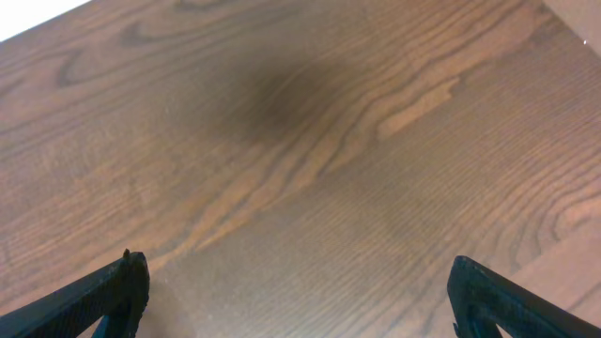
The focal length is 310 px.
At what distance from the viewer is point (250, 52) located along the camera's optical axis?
1.208ft

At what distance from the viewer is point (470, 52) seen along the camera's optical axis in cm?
36.5

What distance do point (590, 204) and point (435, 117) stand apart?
17.9cm

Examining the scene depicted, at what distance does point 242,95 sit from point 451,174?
24.7cm

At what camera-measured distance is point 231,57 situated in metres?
0.37

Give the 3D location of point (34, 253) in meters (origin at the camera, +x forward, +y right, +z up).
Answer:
(0.310, -0.270, -0.088)

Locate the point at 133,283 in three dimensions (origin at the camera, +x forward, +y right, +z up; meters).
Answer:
(0.088, -0.048, -0.034)

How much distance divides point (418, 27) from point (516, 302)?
1.257 feet

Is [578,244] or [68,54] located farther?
[68,54]

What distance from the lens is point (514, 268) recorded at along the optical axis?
29.9 cm

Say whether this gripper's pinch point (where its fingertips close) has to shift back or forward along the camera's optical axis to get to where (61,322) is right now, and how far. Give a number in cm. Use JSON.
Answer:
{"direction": "back", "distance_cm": 3.2}

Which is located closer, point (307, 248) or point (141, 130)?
point (307, 248)

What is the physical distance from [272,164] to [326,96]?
10.1 centimetres

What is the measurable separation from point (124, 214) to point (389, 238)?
276mm

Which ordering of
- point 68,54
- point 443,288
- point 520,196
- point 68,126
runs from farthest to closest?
point 68,54
point 68,126
point 520,196
point 443,288

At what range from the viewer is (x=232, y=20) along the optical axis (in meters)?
0.38

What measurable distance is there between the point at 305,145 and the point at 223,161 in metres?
0.09

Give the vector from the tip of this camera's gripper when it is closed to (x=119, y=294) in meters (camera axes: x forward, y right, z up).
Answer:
(-0.014, -0.048, 0.001)

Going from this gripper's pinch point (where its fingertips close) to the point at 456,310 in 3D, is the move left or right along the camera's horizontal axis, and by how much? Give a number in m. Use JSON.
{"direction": "right", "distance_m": 0.048}

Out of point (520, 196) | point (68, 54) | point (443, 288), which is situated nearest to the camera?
point (443, 288)

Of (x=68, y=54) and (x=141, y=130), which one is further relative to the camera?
(x=68, y=54)

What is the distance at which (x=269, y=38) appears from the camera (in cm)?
37.3

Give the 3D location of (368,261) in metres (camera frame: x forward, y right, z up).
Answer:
(0.303, 0.070, -0.093)

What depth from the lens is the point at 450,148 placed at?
1.090 ft

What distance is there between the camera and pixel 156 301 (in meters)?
0.30

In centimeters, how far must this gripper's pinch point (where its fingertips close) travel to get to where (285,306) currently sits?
22.2

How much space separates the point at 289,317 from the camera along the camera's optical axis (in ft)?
0.95
